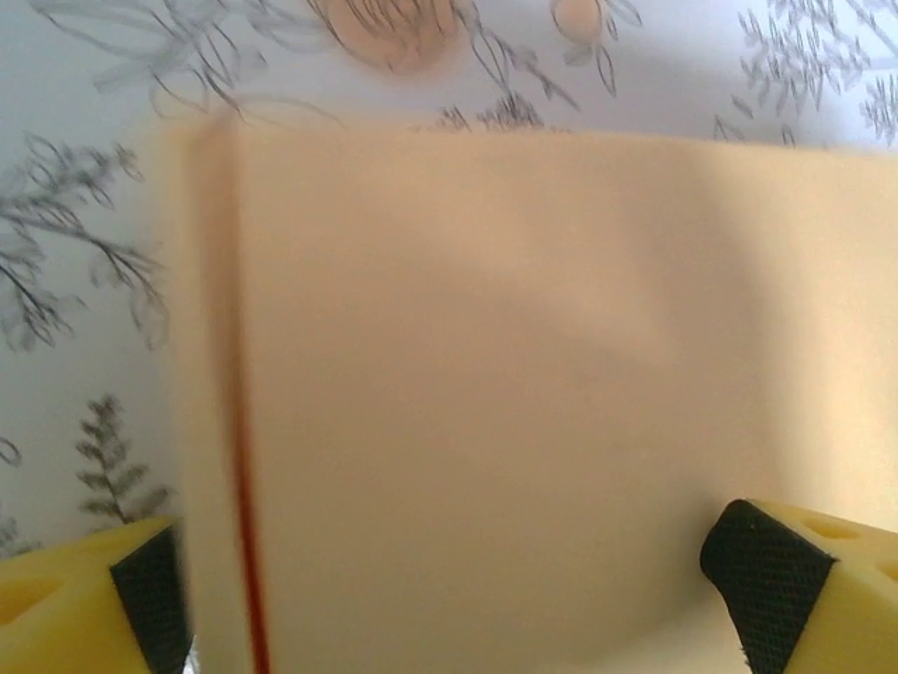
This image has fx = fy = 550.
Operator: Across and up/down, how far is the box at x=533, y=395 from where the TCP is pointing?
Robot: The lateral and vertical move bringing the gripper in line with the box at x=533, y=395 is 0.01 m right and 0.02 m up.
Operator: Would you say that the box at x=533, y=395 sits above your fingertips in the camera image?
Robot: Yes.
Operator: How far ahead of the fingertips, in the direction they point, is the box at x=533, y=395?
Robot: The gripper's remaining advance to be level with the box at x=533, y=395 is 0.01 m.
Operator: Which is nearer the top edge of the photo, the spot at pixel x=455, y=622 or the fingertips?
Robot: The fingertips are closer to the top edge than the spot at pixel x=455, y=622.
